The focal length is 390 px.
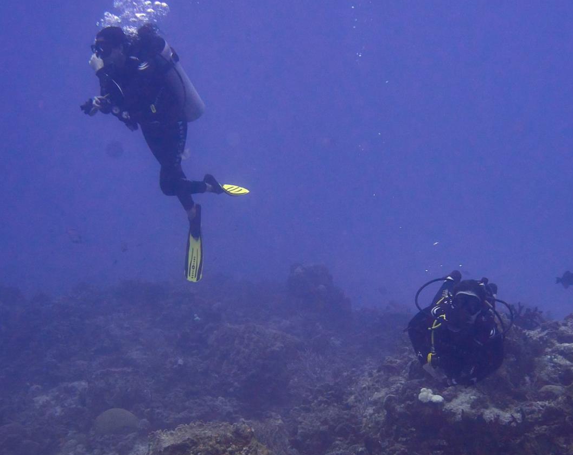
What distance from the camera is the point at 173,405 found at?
1029cm

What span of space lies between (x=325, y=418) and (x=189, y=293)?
14.1 m

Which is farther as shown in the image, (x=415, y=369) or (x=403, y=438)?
(x=415, y=369)

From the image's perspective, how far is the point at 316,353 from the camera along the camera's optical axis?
13941mm

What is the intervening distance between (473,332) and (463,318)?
23 cm

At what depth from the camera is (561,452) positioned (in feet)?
14.6

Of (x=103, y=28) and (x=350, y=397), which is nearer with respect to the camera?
(x=103, y=28)

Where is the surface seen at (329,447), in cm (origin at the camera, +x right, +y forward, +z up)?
(73, 664, -378)

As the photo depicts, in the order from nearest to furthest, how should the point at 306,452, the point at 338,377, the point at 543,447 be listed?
the point at 543,447
the point at 306,452
the point at 338,377

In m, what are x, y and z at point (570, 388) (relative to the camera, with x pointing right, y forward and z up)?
(3.82, 5.17, -2.17)

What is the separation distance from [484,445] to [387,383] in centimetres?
335

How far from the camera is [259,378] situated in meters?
10.7

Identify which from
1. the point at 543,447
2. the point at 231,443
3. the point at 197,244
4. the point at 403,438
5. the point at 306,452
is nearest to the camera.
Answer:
the point at 231,443

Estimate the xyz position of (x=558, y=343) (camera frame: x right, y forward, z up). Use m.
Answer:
(5.77, 8.16, -2.46)

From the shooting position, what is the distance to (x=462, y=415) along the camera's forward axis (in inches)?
202

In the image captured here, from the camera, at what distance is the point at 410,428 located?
5.70 metres

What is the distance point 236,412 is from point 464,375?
6463 millimetres

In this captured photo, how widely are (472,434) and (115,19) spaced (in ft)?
42.8

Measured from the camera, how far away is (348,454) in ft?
18.7

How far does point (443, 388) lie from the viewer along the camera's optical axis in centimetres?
618

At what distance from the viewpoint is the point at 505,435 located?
4.86 m

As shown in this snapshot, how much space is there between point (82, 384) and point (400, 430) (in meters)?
10.8

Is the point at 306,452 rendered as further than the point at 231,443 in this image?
Yes
